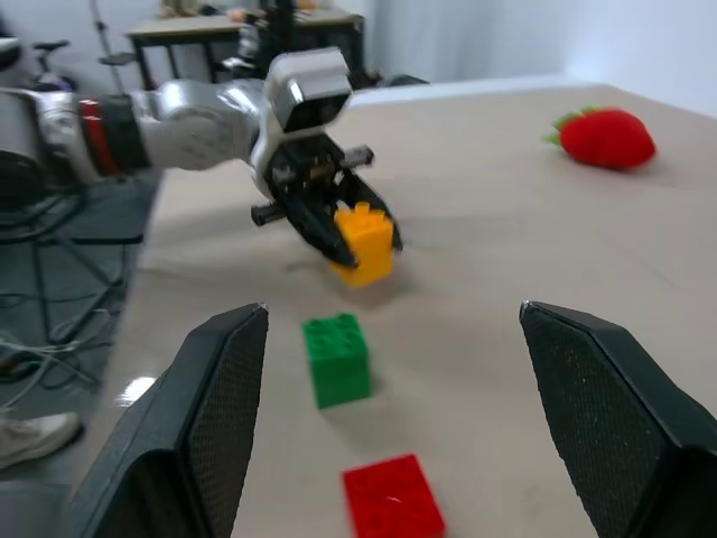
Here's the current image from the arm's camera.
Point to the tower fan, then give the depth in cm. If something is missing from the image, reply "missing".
missing

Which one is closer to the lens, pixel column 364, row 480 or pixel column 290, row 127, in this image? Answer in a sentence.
Measured from the camera, the closer of pixel column 364, row 480 and pixel column 290, row 127 is pixel column 364, row 480.

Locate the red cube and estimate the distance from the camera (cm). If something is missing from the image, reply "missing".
column 393, row 513, 15.1 cm

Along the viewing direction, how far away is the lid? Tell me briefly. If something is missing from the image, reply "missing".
missing

